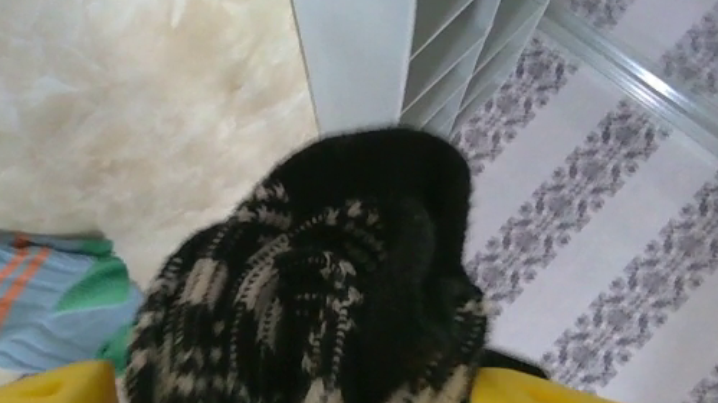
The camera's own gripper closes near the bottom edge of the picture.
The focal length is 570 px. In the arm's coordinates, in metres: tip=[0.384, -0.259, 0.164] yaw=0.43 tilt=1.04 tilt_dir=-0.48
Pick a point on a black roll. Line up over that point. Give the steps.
Black roll: pixel (300, 327)
Spot straight below the gripper: (182, 279)
Offset right in the picture ≈ 0.008 m
Offset up in the picture ≈ 0.011 m (as if seen from straight overhead; perspective puts the point's pixel below the landing spot)
Picture right, in the arm's axes = (cos(yaw), sin(yaw)) = (cos(0.43), sin(0.43)) = (0.909, 0.417)
Picture up, in the arm's axes = (-sin(yaw), cos(yaw)) = (-0.417, 0.909)
Move = offset right × picture right + offset up × picture up = 0.008 × (0.909, 0.417) + 0.011 × (-0.417, 0.909) = (0.003, 0.013) m
New position = tip + move = (0.384, -0.259) + (0.003, 0.013) = (0.387, -0.246) m
Length of the move = √(0.003² + 0.013²) = 0.013 m
Lined up already (within 0.02 m)? 0.013 < 0.02, so yes
